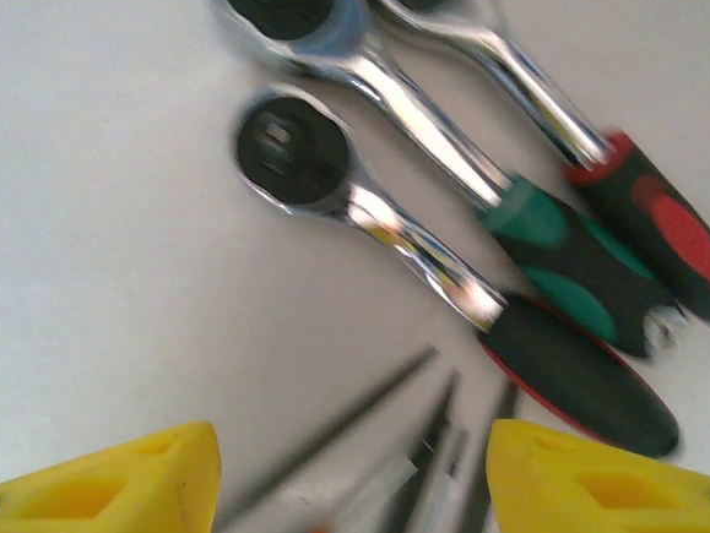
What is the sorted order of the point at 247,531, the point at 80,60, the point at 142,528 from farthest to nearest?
1. the point at 247,531
2. the point at 80,60
3. the point at 142,528

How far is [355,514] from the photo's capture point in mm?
146

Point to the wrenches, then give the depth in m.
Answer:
(443,272), 0.126 m

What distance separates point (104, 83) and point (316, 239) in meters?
0.07

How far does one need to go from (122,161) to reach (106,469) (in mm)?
79

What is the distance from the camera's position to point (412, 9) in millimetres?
110

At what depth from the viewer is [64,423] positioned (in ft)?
0.43

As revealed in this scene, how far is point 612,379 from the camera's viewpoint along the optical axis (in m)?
0.13

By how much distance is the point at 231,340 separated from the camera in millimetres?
132

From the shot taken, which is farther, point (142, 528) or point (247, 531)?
point (247, 531)

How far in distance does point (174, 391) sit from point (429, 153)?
0.309 ft

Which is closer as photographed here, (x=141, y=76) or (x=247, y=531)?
(x=141, y=76)

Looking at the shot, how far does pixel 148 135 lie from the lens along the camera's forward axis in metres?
0.12

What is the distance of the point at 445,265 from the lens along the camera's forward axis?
12.5 cm

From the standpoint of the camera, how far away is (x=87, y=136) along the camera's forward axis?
0.12m

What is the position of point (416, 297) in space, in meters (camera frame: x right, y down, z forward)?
(0.017, 0.009, 0.136)

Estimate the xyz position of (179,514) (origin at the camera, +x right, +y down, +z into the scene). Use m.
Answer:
(-0.027, 0.039, 0.074)

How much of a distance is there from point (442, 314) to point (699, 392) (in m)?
0.09
